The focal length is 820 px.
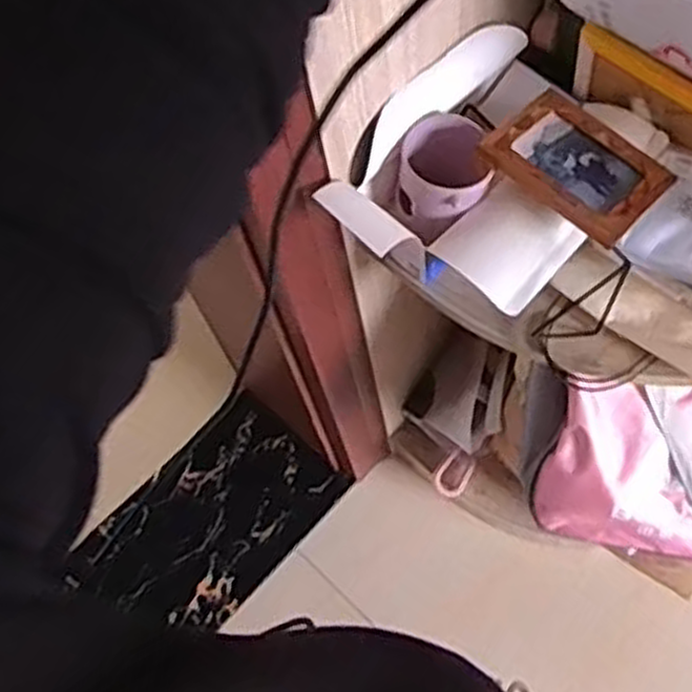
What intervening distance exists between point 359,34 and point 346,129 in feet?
0.308

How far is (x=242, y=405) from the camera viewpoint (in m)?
1.537

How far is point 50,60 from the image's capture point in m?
0.214

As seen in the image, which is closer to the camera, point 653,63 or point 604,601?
point 653,63

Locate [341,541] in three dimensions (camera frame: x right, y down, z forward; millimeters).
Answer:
(-3, 335, 1468)

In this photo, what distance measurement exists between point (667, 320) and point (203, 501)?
971mm

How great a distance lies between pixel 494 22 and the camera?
77.7 centimetres

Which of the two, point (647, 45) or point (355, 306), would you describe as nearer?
point (647, 45)

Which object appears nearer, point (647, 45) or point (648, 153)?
point (647, 45)

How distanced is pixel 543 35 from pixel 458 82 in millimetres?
140

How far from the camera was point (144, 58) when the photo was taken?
0.230m

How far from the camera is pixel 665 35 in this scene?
66.2 cm

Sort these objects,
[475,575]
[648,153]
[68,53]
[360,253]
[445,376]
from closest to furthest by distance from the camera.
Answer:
1. [68,53]
2. [648,153]
3. [360,253]
4. [445,376]
5. [475,575]

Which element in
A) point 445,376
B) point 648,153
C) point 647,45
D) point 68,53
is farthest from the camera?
point 445,376

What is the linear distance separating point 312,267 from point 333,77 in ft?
0.814

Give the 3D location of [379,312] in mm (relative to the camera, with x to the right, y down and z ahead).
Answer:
(43, -43, 1021)

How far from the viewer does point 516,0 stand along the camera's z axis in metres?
0.794

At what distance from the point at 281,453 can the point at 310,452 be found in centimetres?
5.4

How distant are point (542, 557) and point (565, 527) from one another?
0.473 metres

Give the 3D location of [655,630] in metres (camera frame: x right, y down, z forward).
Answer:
(0.488, 0.447, 1.287)

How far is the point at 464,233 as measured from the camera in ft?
2.533

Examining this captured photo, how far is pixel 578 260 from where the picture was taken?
75.8 centimetres

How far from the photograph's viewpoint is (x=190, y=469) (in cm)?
153.2
